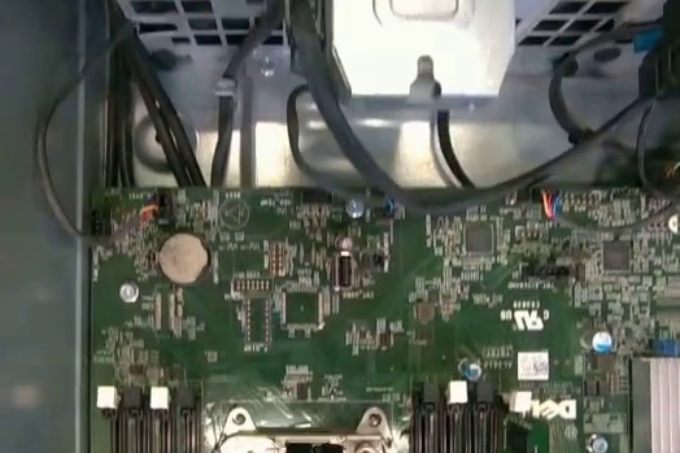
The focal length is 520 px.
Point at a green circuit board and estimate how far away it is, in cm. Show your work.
Pixel: (296, 306)
Endpoints: (92, 373), (631, 373)
Apparent span = 631 - 92 = 539 px
Real span ≈ 22.5 cm
Depth = focal length × real span / apparent span = 520 × 22.5 / 539 = 21.7 cm
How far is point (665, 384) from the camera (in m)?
0.20
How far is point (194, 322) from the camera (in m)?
0.21
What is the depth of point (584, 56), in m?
0.23
